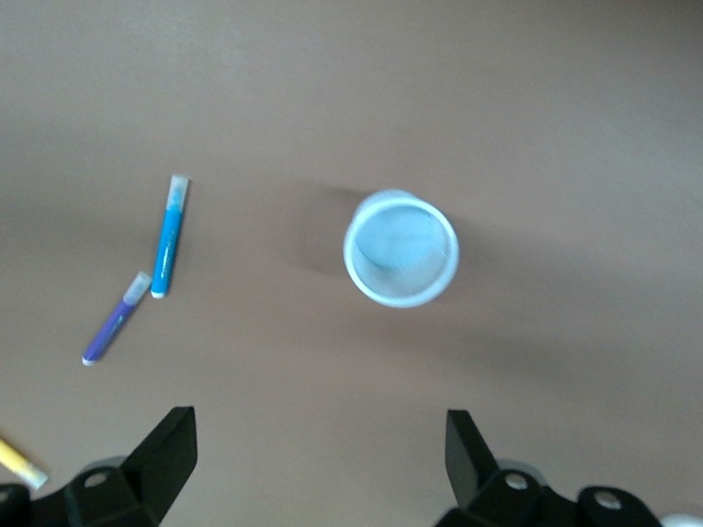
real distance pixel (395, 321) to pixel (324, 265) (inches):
3.9
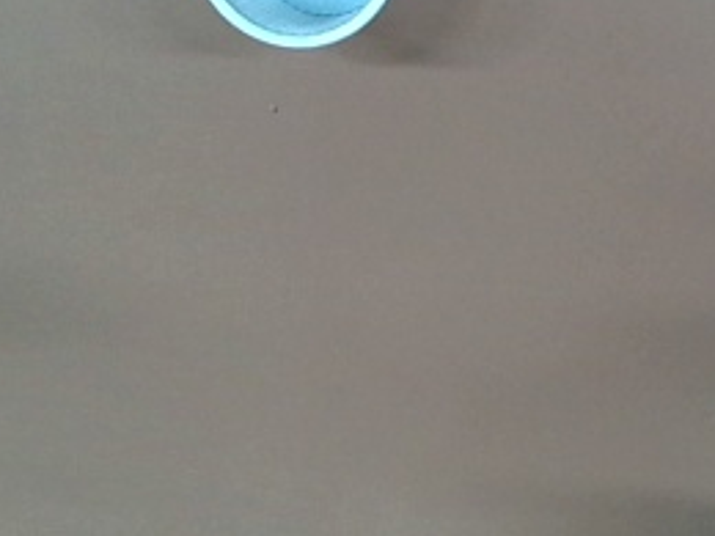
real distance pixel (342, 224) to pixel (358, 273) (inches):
1.2
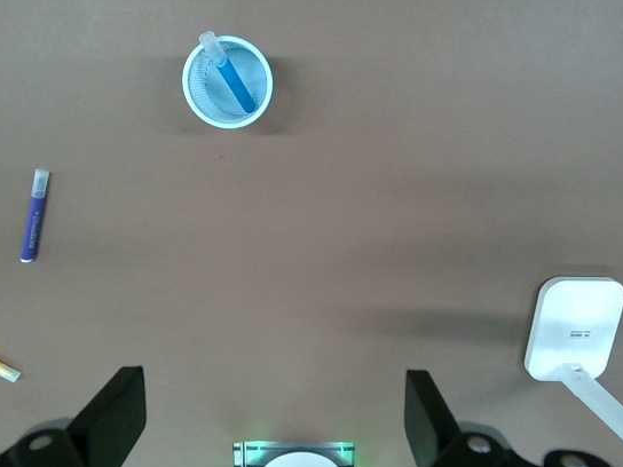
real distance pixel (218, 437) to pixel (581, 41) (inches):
29.8
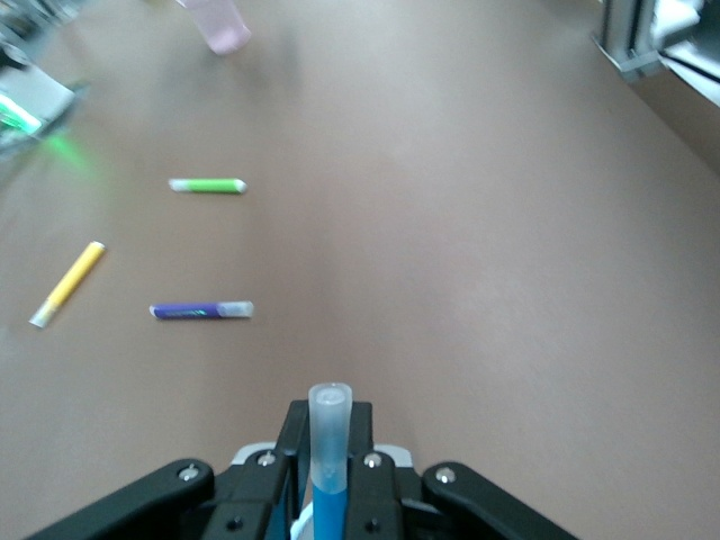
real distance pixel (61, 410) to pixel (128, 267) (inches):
7.4
